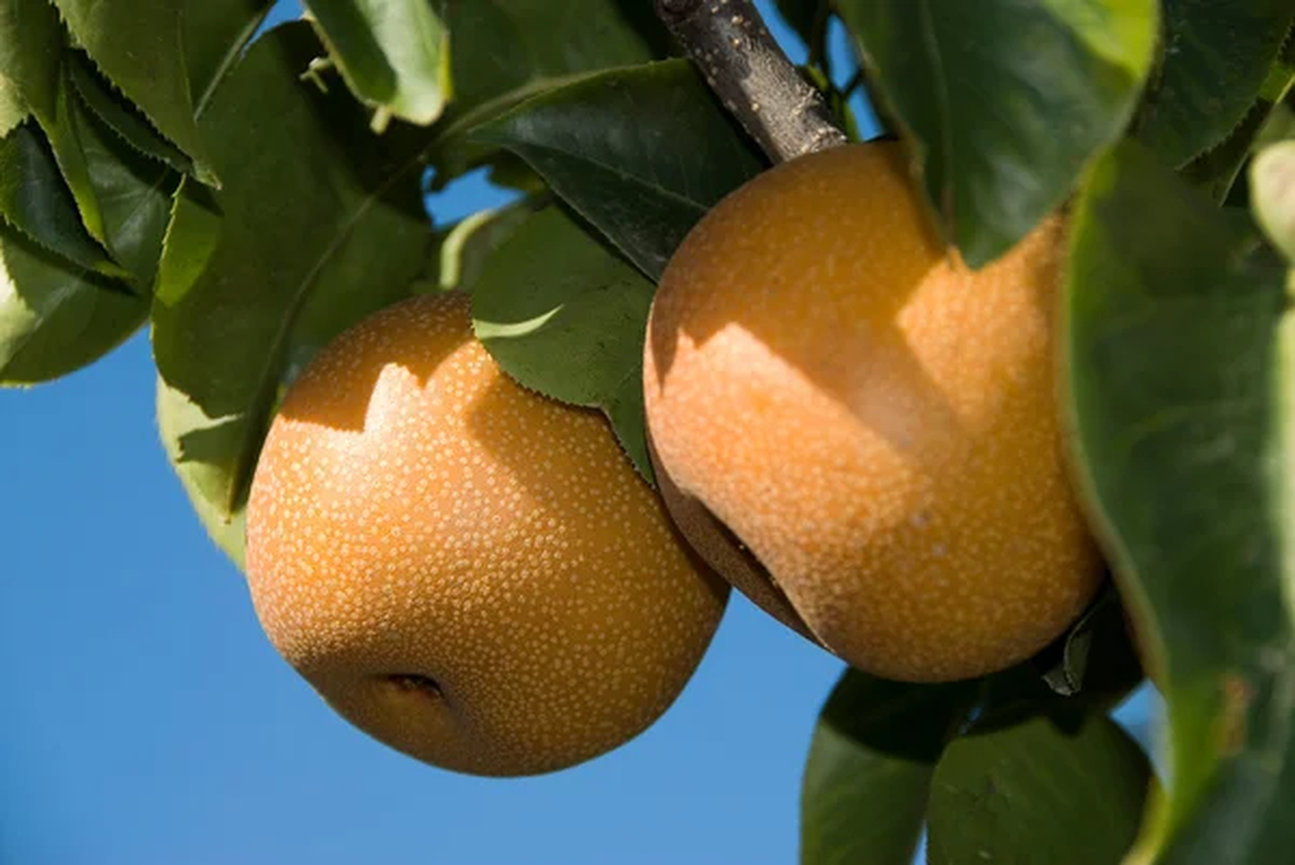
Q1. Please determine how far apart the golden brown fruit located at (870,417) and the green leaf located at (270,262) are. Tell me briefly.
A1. About 16.8 centimeters.

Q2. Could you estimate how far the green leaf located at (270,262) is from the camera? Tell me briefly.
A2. It's roughly 50.6 centimeters from the lens.

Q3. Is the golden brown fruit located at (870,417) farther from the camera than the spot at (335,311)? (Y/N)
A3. N

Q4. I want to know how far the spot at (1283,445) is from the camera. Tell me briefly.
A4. Approximately 34.0 centimeters.

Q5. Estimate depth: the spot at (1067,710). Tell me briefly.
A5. It's about 48.7 centimeters away.

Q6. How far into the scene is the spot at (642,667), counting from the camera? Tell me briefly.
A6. The spot at (642,667) sits about 47.8 centimeters away.

